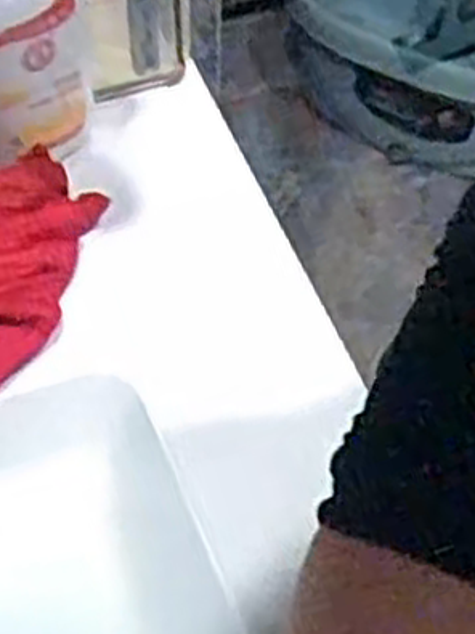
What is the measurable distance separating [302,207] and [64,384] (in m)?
1.127

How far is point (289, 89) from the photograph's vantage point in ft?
5.706

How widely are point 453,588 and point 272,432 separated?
239mm

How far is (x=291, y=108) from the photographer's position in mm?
1726

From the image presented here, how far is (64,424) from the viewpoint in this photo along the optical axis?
1.840ft

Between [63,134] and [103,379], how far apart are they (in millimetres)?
149

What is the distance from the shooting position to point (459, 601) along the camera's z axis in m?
0.311

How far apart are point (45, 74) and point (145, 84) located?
0.100 m

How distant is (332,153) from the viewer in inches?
67.21

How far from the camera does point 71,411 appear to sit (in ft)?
1.830

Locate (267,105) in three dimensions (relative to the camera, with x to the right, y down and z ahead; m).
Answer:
(0.043, -0.308, 1.726)

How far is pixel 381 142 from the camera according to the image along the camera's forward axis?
64.11 inches

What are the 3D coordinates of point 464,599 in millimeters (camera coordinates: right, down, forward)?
(60, 75, 311)

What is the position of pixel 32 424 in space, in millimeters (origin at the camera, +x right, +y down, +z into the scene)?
(-98, 52, 560)

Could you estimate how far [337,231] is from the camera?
1.619m

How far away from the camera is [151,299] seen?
23.71 inches
